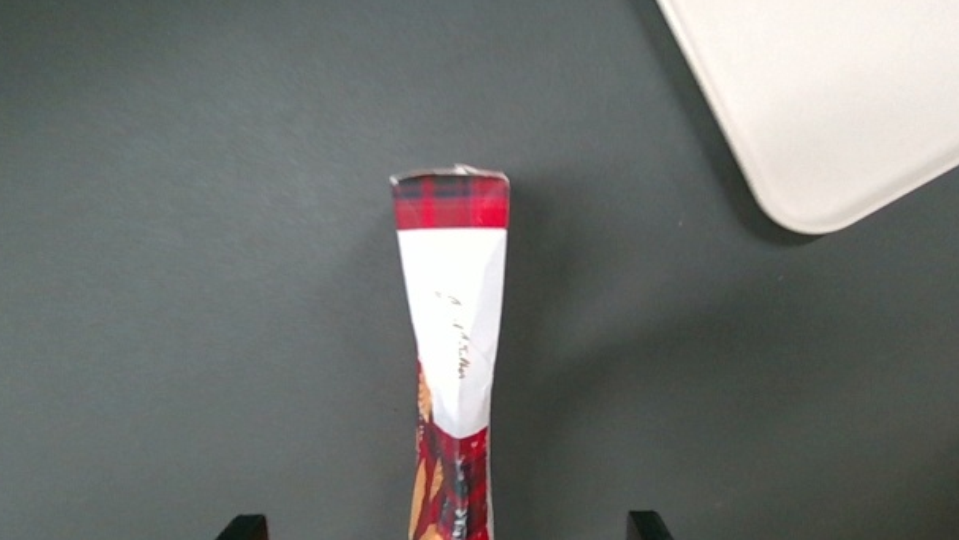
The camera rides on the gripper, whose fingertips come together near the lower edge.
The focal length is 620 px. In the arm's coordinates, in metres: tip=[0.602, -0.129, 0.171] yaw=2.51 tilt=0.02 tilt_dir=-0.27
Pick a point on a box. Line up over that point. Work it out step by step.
Box: pixel (454, 441)
Going straight down, the gripper lands at: (456, 443)
Gap right in the image ≈ -0.001 m
Gap up in the image ≈ 0.001 m
Image right, in the arm's axes = (cos(yaw), sin(yaw)) = (cos(2.51), sin(2.51)) = (-0.807, 0.590)
Image up, in the arm's axes = (-sin(yaw), cos(yaw)) = (-0.590, -0.807)
Move = gap right × image right + gap up × image up = -0.001 × (-0.807, 0.590) + 0.001 × (-0.590, -0.807) = (0.000, -0.001) m
Goal = tip + move = (0.602, -0.129) + (0.000, -0.001) = (0.602, -0.130) m
Distance to move = √(0.000² + (-0.001)²) = 0.001 m
Lined up before moving (within 0.02 m)? 0.001 < 0.02, so yes
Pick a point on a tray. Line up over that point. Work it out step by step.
Tray: pixel (833, 62)
Going straight down, the gripper lands at: (456, 443)
Gap right in the image ≈ 0.178 m
Gap up in the image ≈ 0.150 m
Image right, in the arm's axes = (cos(yaw), sin(yaw)) = (cos(2.51), sin(2.51)) = (-0.807, 0.590)
Image up, in the arm's axes = (-sin(yaw), cos(yaw)) = (-0.590, -0.807)
Move = gap right × image right + gap up × image up = 0.178 × (-0.807, 0.590) + 0.150 × (-0.590, -0.807) = (-0.232, -0.016) m
Goal = tip + move = (0.602, -0.129) + (-0.232, -0.016) = (0.370, -0.145) m
Distance to move = √((-0.232)² + (-0.016)²) = 0.233 m
Lined up before moving (within 0.02 m)? 0.233 ≥ 0.02, so no
